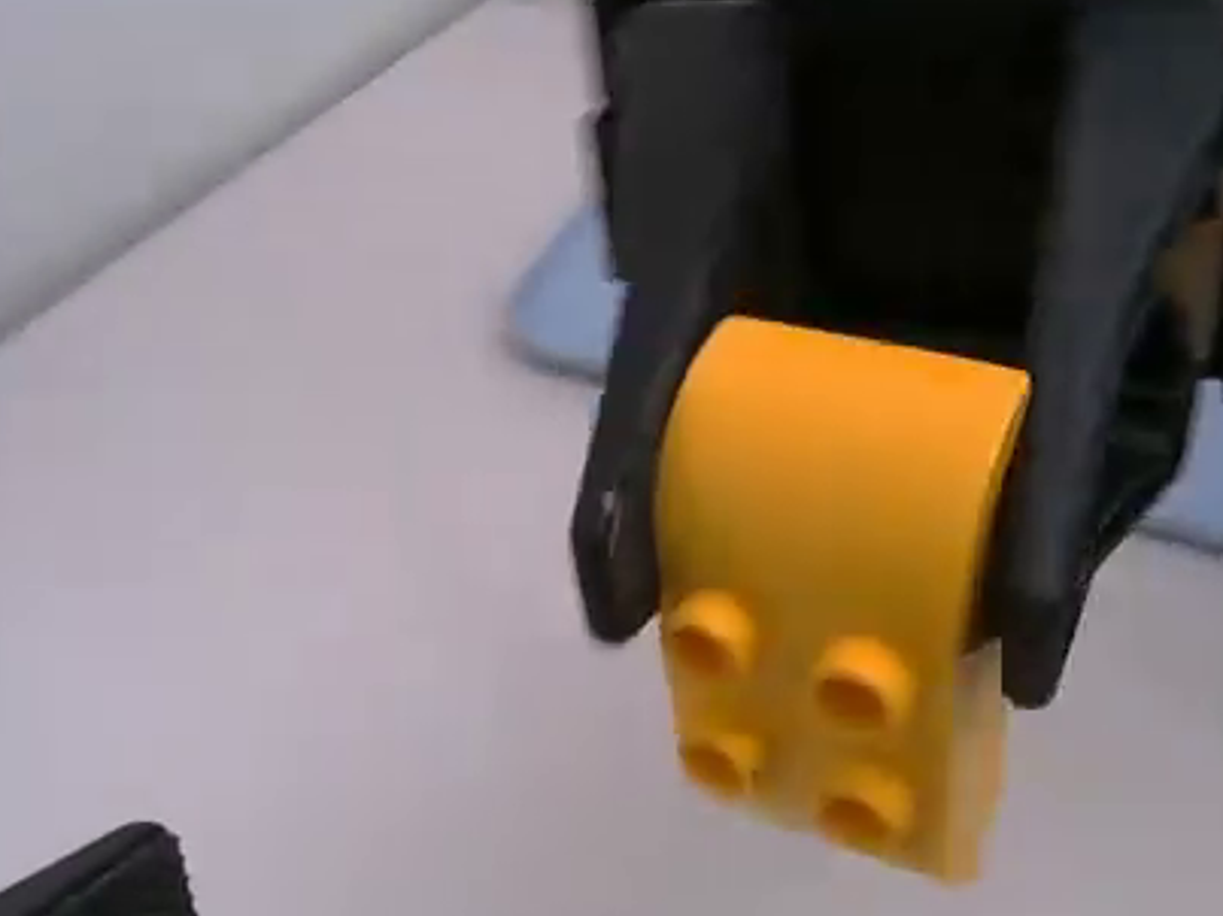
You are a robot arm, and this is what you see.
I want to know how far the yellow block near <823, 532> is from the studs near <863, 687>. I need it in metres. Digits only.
0.014
